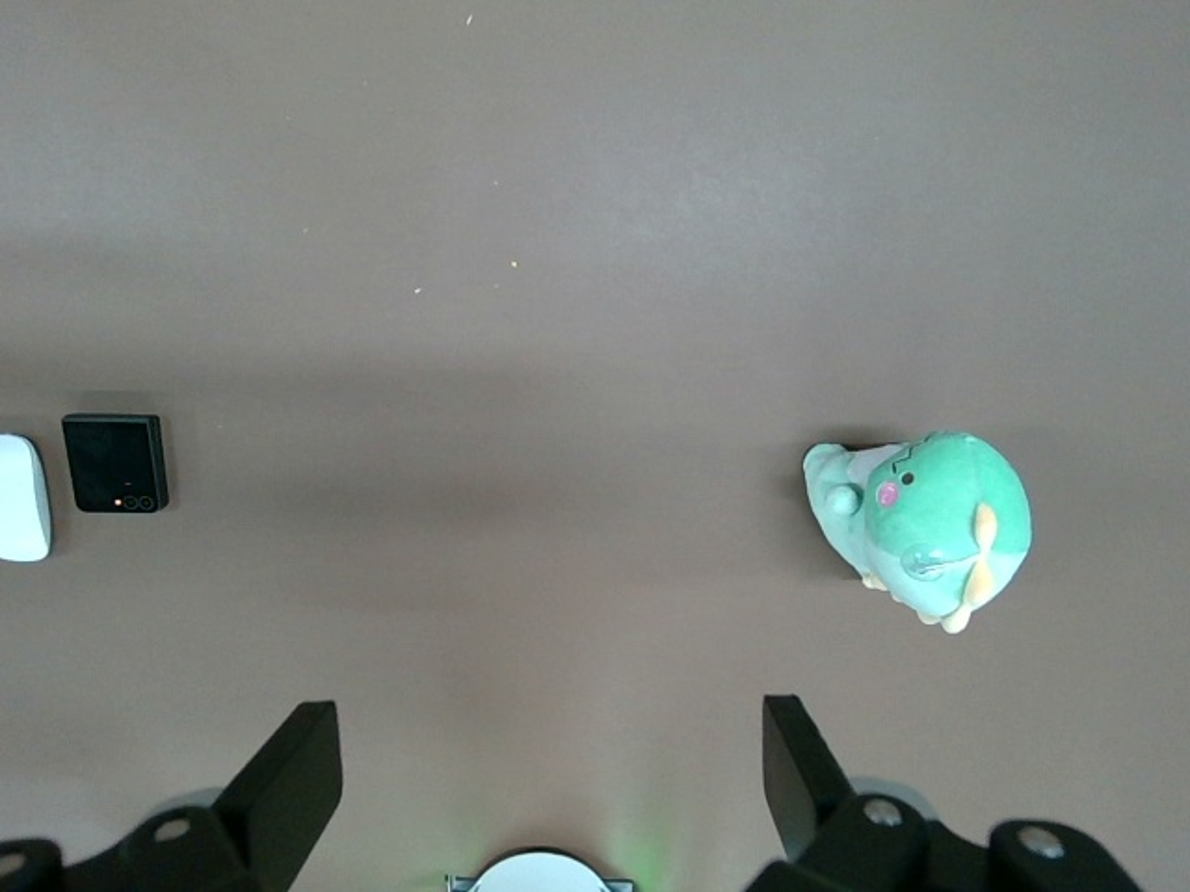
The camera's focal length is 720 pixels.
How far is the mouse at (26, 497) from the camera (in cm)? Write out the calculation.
Real span ≈ 10.8 cm
Endpoints: (26, 439), (26, 562)
Span in pixels = 562 − 439 = 123 px
Depth = focal length × real span ÷ span in pixels = 720 × 10.8 ÷ 123 = 63.2 cm
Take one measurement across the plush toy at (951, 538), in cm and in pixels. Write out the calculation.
Real span ≈ 14.0 cm
Endpoints: (863, 450), (1001, 588)
Span in pixels = √((1001 − 863)² + (588 − 450)²) = 195 px
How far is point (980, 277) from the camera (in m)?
0.582
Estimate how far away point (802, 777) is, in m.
0.118
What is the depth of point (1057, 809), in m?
0.703
